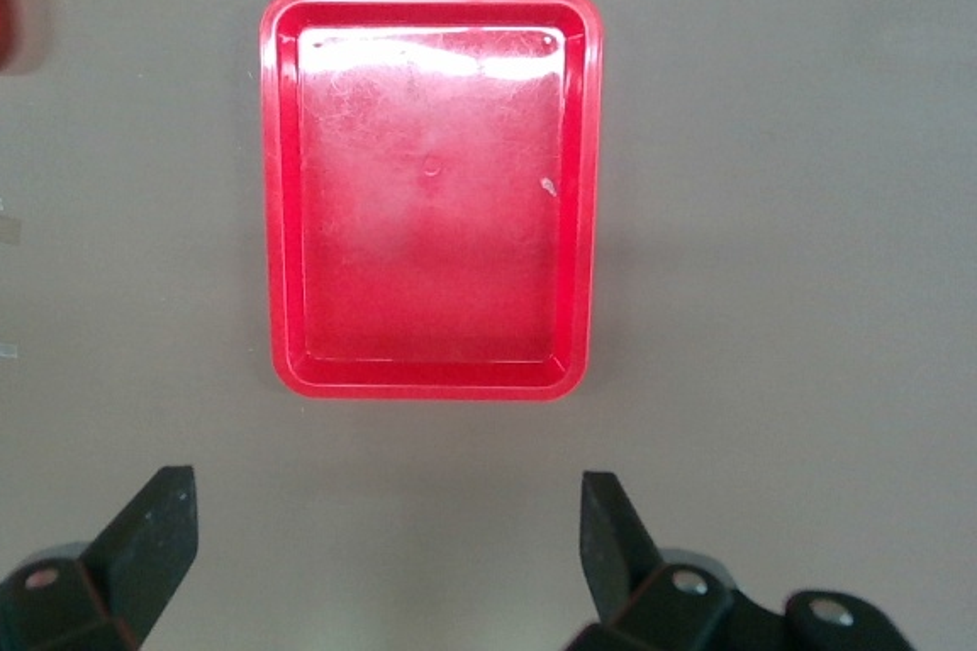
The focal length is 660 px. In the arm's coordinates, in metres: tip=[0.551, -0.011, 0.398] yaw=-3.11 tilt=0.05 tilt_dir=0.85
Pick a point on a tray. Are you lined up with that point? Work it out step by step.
Tray: pixel (431, 112)
Going straight down, the gripper lands at: (435, 246)
Gap right in the picture ≈ -0.002 m
Gap up in the picture ≈ 0.112 m
Picture right, in the arm's axes = (cos(yaw), sin(yaw)) = (cos(-3.11), sin(-3.11)) = (-1.000, -0.032)
Picture up, in the arm's axes = (-sin(yaw), cos(yaw)) = (0.032, -1.000)
Move = gap right · picture right + gap up · picture up = -0.002 · (-1.000, -0.032) + 0.112 · (0.032, -1.000) = (0.006, -0.112) m
New position = tip + move = (0.551, -0.011) + (0.006, -0.112) = (0.557, -0.123) m
Distance to move = √(0.006² + (-0.112)²) = 0.112 m
Lined up (within 0.02 m)? 0.112 ≥ 0.02, so no
